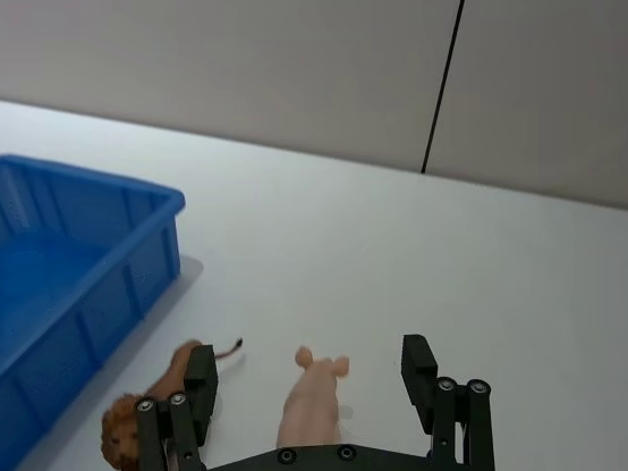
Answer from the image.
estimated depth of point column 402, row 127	498 millimeters.
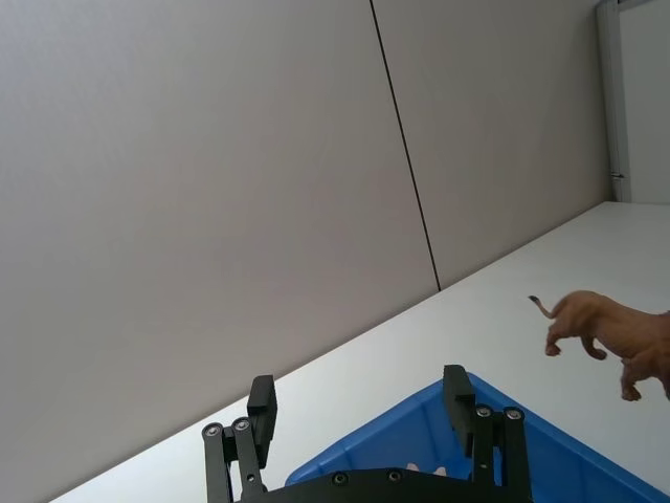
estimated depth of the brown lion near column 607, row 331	230 millimeters.
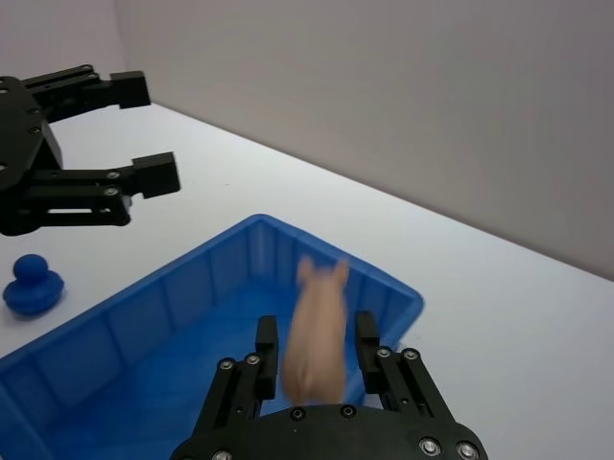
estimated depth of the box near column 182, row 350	313 millimeters.
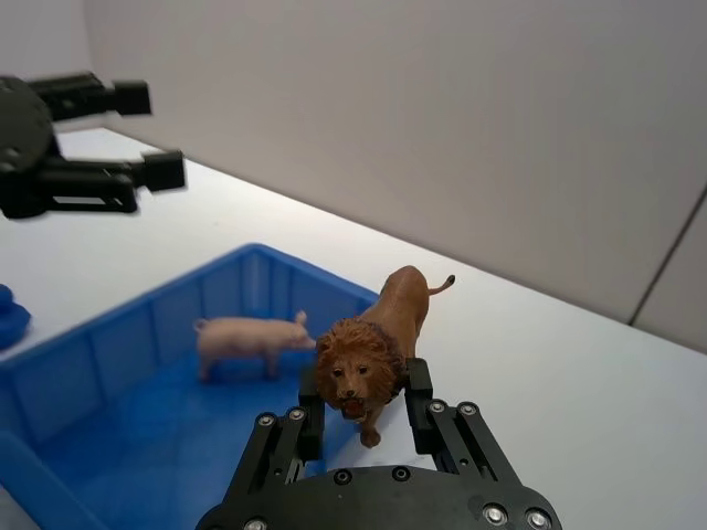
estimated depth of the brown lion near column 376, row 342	159 millimeters.
